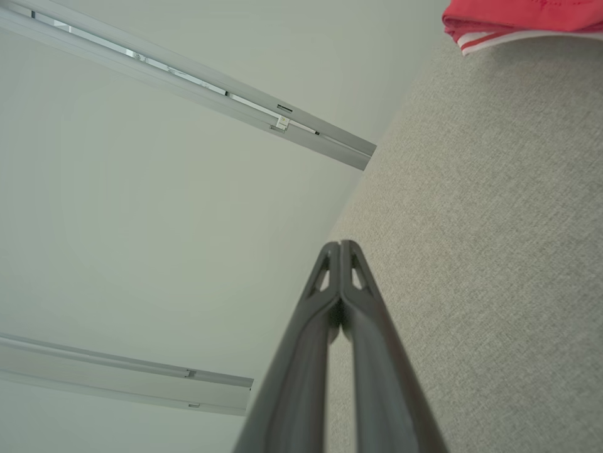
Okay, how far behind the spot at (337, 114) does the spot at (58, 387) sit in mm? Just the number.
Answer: 318
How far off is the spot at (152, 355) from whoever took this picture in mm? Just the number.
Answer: 1157
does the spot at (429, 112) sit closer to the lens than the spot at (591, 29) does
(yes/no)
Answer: No
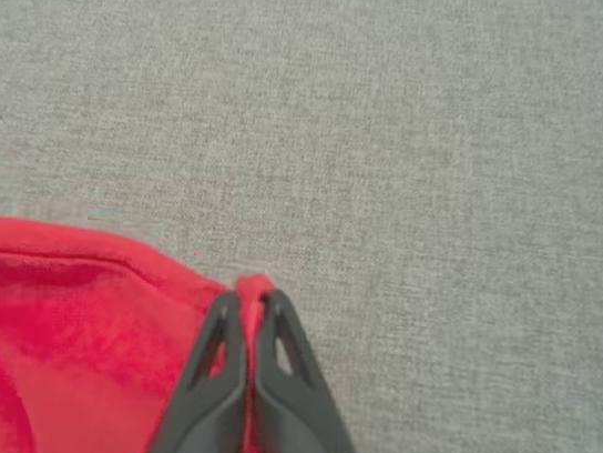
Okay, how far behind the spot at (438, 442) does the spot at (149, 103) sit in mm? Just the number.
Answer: 53
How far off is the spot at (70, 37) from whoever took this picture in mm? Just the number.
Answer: 205
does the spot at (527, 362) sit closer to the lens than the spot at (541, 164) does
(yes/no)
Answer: Yes
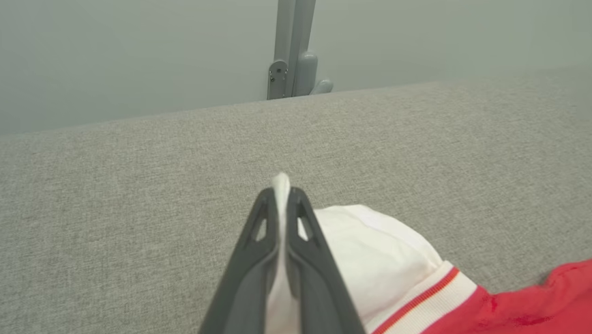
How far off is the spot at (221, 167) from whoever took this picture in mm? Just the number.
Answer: 231
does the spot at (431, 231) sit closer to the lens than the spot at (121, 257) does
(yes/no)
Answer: No
